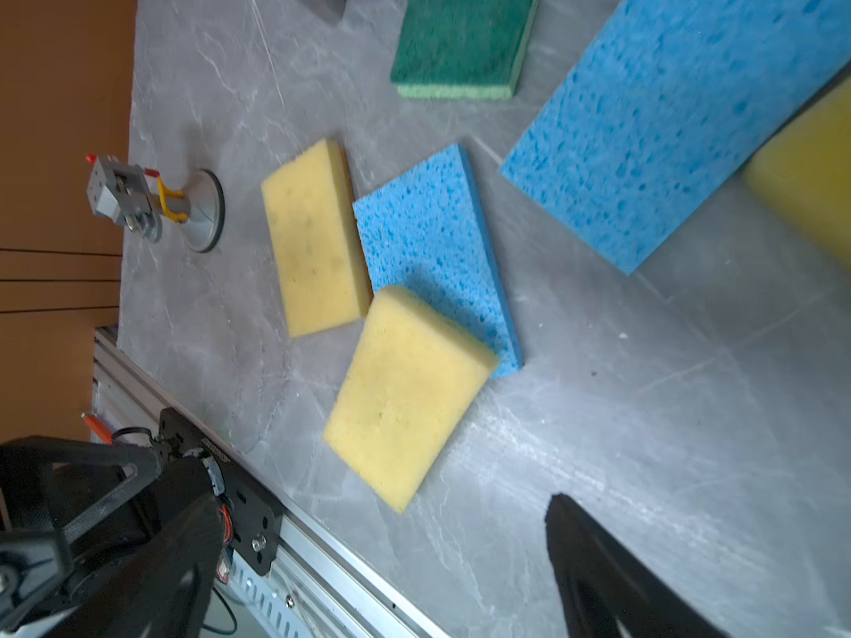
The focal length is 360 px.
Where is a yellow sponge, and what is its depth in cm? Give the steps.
Pixel: (307, 191)
Edge pixels: (299, 155), (333, 326)
Span in pixels = sqrt((333 - 299)^2 + (326 - 155)^2) = 174 px
True span ≈ 11.3 cm
Distance from the camera = focal length * true span / span in pixels = 360 * 11.3 / 174 = 23.4 cm
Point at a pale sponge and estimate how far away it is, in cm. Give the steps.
Pixel: (420, 368)
Edge pixels: (350, 367), (451, 432)
Span in pixels = sqrt((451 - 350)^2 + (432 - 367)^2) = 120 px
True span ≈ 6.8 cm
Distance from the camera = focal length * true span / span in pixels = 360 * 6.8 / 120 = 20.4 cm
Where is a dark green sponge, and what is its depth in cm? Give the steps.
Pixel: (464, 41)
Edge pixels: (398, 49), (525, 49)
Span in pixels = 525 - 398 = 127 px
True span ≈ 6.9 cm
Distance from the camera = focal length * true span / span in pixels = 360 * 6.9 / 127 = 19.6 cm
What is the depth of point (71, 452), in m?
0.203
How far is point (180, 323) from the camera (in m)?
0.390
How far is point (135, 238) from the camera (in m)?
0.440
